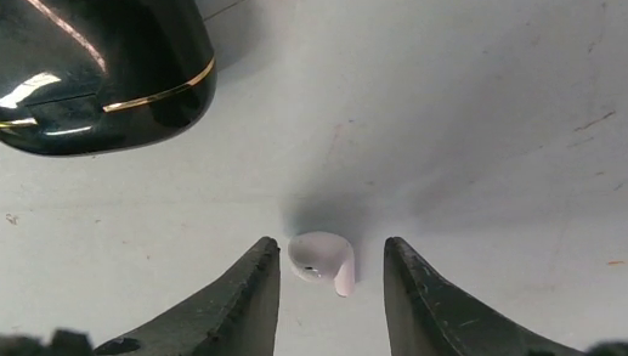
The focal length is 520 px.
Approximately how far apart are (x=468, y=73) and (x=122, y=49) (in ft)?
0.240

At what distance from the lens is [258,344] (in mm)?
107

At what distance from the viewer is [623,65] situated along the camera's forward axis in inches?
4.50

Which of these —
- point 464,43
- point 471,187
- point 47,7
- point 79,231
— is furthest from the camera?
point 79,231

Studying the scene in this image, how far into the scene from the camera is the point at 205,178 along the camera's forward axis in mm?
144

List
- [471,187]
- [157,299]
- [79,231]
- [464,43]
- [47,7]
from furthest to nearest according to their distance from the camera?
1. [157,299]
2. [79,231]
3. [471,187]
4. [464,43]
5. [47,7]

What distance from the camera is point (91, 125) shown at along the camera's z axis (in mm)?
104

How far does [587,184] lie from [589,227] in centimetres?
1.8

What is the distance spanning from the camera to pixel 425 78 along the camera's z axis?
0.391ft

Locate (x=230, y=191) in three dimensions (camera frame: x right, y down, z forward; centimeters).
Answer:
(-2.3, 0.4, 14.7)

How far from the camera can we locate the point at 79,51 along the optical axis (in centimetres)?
9.5

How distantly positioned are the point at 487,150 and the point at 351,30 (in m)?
0.048

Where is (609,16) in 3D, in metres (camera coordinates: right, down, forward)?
(0.062, -0.034, 0.107)

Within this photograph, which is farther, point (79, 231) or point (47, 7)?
point (79, 231)

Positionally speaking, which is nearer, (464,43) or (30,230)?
(464,43)

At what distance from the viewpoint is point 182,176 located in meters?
0.144

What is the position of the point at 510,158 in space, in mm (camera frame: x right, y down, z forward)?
(51, -5, 134)

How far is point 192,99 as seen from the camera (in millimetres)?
103

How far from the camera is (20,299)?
189 mm

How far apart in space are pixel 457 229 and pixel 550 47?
6.0 centimetres

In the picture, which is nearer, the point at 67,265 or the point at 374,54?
the point at 374,54

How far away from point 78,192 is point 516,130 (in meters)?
0.120

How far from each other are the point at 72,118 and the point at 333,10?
0.057 m
